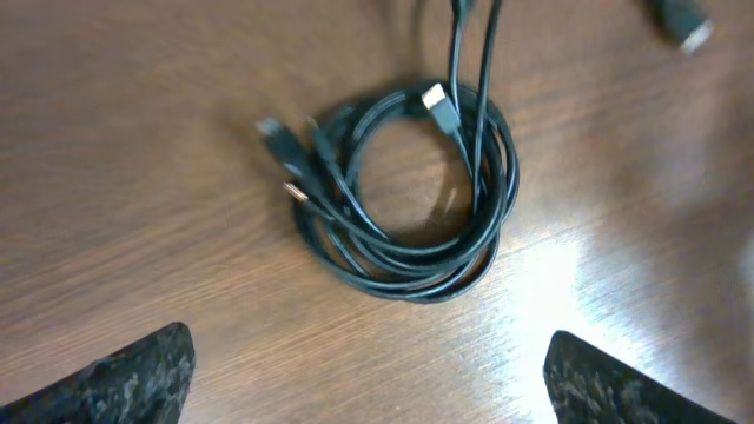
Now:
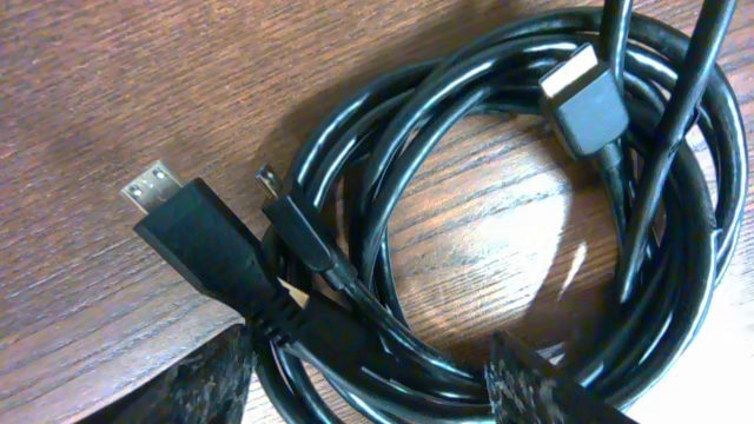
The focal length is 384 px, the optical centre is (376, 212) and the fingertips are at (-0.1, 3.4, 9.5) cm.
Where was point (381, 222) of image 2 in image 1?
[357, 155]
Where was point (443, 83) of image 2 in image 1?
[385, 101]
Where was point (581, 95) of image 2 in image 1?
[440, 107]
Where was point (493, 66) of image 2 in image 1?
[406, 96]
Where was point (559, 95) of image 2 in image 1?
[431, 108]
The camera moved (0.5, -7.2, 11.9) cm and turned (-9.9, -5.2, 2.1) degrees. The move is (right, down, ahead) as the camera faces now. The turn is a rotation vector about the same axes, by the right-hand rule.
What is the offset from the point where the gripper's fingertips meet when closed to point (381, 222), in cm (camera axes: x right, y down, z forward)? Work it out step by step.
In image 1: (357, 155)
Lens distortion: small
With the camera's turn undone = (357, 155) rotated by (9.9, 5.2, -2.1) degrees = (388, 85)
Shift in y = 85 - 222 = -137 px
Pixels from centre = 85 - 212 = -127 px
Depth = (focal length · move down - pixels from centre · move ahead) / shift = (384 · (-7.2) - (-127) · 11.9) / (-137) = (-2764.8 - (-1511.3)) / (-137) = -1253.5 / (-137) = 9.1 cm
Right of the camera = (x - centre x) · depth / focal length = (381 - 376) · 9.1 / 384 = 0.1 cm
Down from the camera = (y - centre y) · depth / focal length = (222 - 212) · 9.1 / 384 = 0.2 cm
From the fingertips = (right, down, depth) - fingertips = (0.1, 0.2, 9.1) - (-0.1, 3.4, 9.5) = (0.2, -3.2, -0.4) cm
Would closing now pinch that exact spot? no
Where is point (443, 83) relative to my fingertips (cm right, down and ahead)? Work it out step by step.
In image 1: (385, 101)
Lens distortion: small
With the camera's turn undone = (385, 101) rotated by (9.9, 5.2, -2.1) degrees = (416, 23)
Shift in y = 23 - 83 = -60 px
Pixels from centre = 23 - 212 = -189 px
Depth = (focal length · move down - pixels from centre · move ahead) / shift = (384 · (-7.2) - (-189) · 11.9) / (-60) = (-2764.8 - (-2249.1)) / (-60) = -515.7 / (-60) = 8.6 cm
Right of the camera = (x - centre x) · depth / focal length = (443 - 376) · 8.6 / 384 = 1.5 cm
Down from the camera = (y - centre y) · depth / focal length = (83 - 212) · 8.6 / 384 = -2.9 cm
From the fingertips = (right, down, depth) - fingertips = (1.5, -2.9, 8.6) - (-0.1, 3.4, 9.5) = (1.6, -6.3, -0.9) cm
Would closing now pinch that exact spot? no
